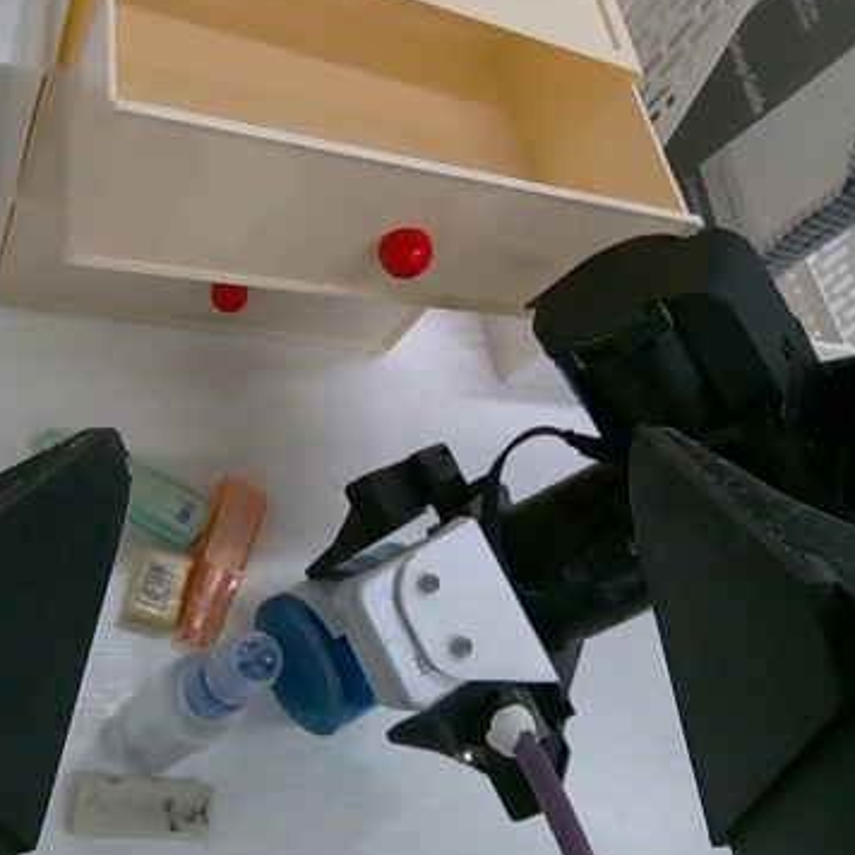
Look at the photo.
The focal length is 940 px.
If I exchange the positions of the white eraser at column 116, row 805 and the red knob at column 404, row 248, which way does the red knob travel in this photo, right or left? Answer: left
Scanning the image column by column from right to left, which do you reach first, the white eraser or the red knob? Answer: the red knob
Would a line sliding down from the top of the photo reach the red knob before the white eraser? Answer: yes
